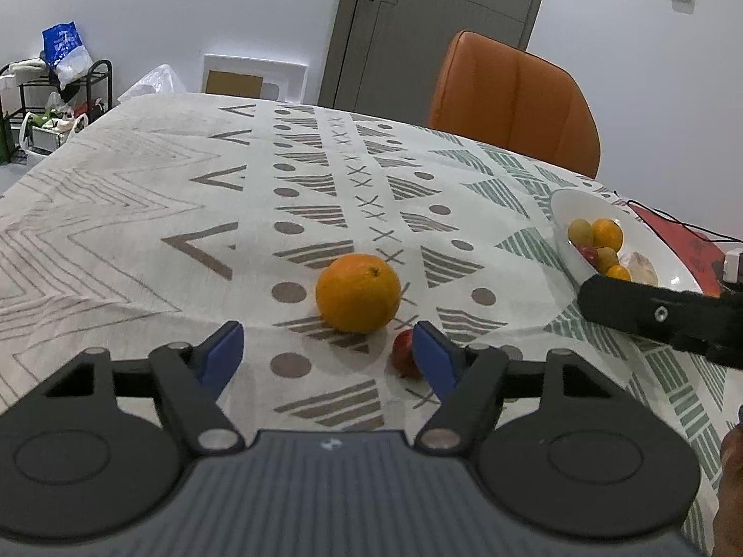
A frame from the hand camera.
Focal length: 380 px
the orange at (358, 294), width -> About 0.041m across.
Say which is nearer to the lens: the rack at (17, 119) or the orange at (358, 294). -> The orange, it seems.
